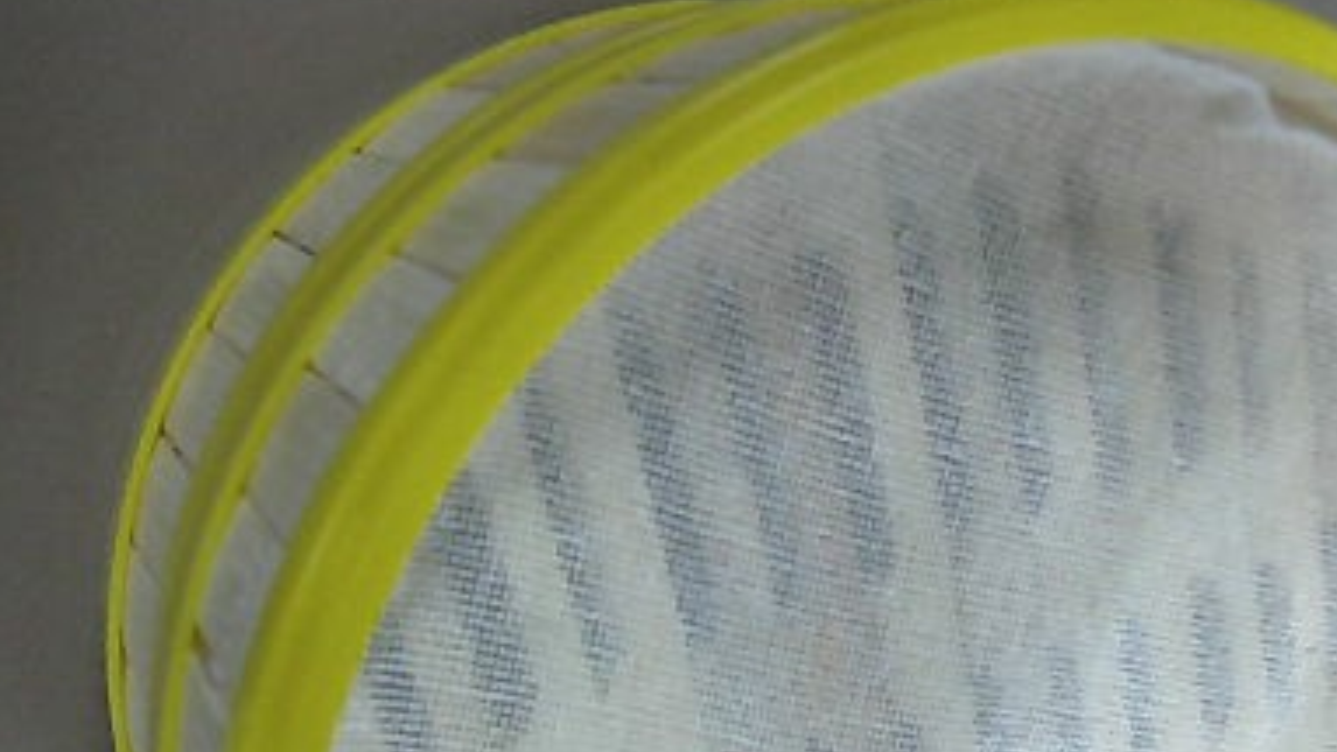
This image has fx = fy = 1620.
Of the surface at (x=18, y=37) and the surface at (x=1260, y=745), the surface at (x=18, y=37) is lower.
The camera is 11.1 inches above the work surface.
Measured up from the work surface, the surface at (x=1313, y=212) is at 3.8 inches.
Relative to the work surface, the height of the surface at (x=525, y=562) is 3.5 inches.
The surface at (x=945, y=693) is 3.5 inches above the work surface.
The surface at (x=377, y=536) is 4.8 inches above the work surface.
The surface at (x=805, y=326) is 3.5 inches above the work surface.
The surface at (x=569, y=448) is 3.5 inches above the work surface.
